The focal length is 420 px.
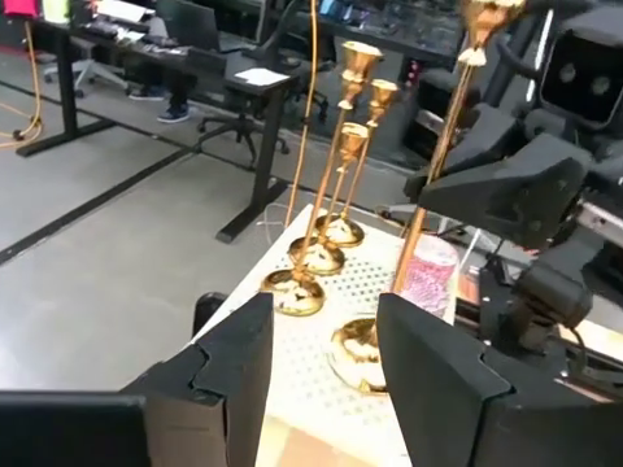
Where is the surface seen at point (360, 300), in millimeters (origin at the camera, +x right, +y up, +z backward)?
(50, -71, -449)

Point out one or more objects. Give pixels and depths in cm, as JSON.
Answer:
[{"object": "pink patterned bowl", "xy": [431, 278], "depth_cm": 44.4}]

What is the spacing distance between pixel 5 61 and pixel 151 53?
2.646m

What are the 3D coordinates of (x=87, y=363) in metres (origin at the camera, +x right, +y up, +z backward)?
(-0.747, -0.435, -1.344)

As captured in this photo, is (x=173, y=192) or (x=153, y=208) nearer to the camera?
(x=153, y=208)

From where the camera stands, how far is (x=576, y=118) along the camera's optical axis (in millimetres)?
236

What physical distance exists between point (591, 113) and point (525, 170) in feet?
0.175

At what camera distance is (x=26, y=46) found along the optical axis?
138.59 inches

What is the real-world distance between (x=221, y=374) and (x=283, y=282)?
369mm

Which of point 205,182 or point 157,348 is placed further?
point 205,182

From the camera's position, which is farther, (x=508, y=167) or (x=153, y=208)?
(x=153, y=208)

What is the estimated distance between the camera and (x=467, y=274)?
30.26 inches

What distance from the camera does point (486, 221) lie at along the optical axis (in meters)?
0.228

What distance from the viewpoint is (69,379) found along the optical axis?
1.285 metres

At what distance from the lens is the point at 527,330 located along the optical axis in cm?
60.2

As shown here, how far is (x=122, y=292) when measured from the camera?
5.378 feet

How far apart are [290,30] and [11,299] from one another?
2.214 metres

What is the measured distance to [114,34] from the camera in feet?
6.242
